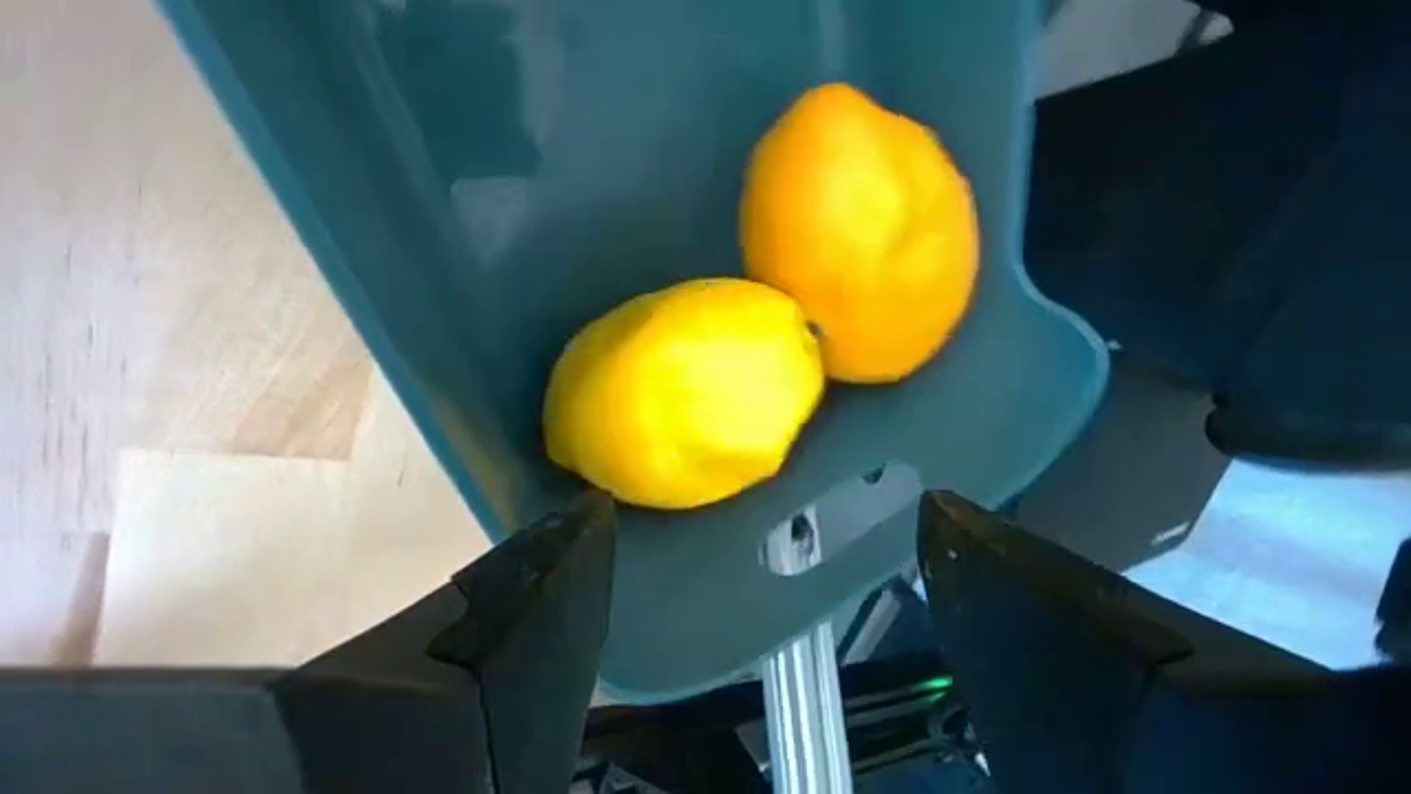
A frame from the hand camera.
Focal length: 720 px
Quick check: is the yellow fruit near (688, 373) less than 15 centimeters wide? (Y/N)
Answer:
Y
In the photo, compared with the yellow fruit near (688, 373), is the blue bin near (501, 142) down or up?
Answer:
up
